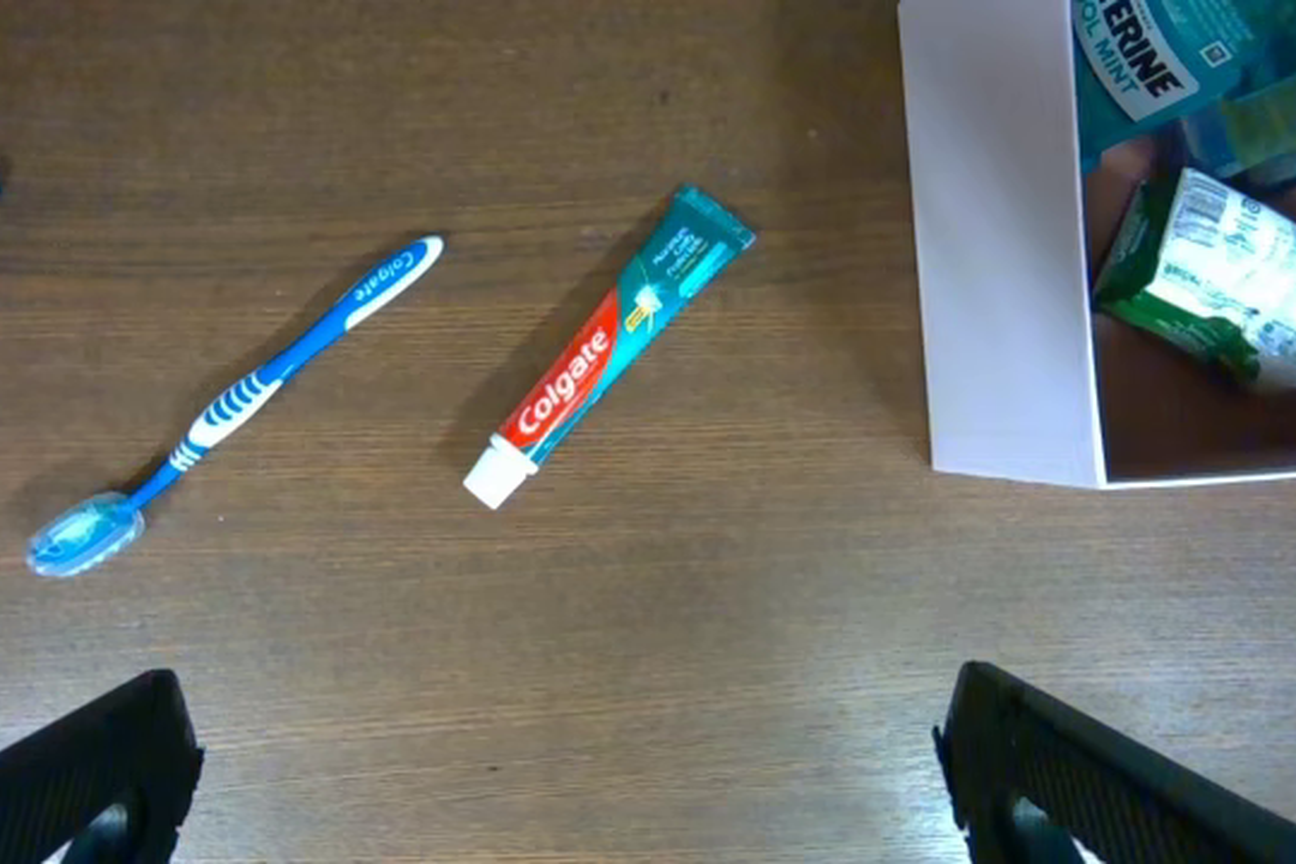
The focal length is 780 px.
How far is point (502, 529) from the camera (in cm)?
30.3
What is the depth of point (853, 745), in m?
0.315
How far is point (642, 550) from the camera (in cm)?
30.7
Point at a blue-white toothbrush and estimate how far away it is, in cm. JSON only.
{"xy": [97, 529], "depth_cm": 28.0}
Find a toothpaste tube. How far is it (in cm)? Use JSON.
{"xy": [699, 241], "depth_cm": 29.7}
